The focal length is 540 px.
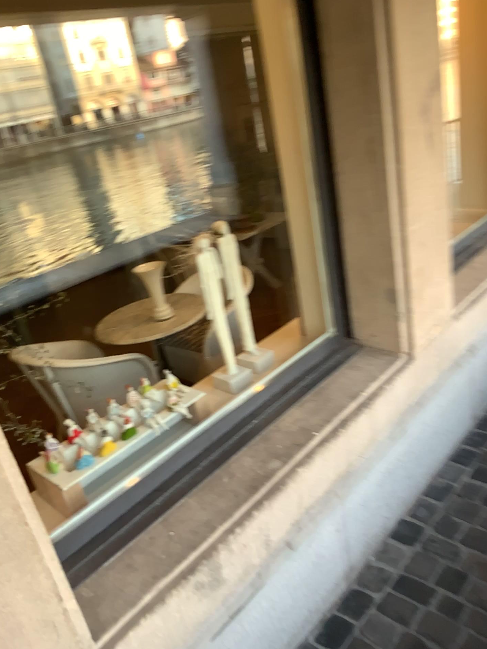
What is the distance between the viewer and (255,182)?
14.4 feet

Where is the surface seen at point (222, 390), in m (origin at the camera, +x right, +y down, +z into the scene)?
(-0.07, 0.22, 1.86)

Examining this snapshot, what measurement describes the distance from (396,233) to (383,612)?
42.2 inches

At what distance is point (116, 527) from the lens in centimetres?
125

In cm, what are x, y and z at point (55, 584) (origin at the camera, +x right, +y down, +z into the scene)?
(-31, 43, 90)

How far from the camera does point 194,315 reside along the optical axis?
10.0ft

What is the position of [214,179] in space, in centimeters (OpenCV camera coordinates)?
(-24, -119, 446)

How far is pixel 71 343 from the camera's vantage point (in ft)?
9.61

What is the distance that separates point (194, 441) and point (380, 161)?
932 mm

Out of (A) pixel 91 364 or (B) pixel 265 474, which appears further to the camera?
(A) pixel 91 364

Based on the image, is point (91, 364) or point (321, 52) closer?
point (321, 52)

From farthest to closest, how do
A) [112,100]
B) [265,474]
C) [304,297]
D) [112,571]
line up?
1. [112,100]
2. [304,297]
3. [265,474]
4. [112,571]

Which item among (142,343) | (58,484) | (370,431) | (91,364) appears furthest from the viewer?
(142,343)

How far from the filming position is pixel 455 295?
7.06 feet

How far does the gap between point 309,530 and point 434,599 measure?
426 mm

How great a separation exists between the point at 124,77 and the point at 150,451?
343 centimetres

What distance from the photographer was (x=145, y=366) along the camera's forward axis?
285cm

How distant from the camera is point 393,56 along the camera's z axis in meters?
1.44

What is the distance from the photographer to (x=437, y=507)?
181cm

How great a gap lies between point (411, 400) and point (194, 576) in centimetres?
93

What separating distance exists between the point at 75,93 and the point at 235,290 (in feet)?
9.46

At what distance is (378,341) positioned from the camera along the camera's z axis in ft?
5.90

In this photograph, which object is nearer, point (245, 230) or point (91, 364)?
point (91, 364)
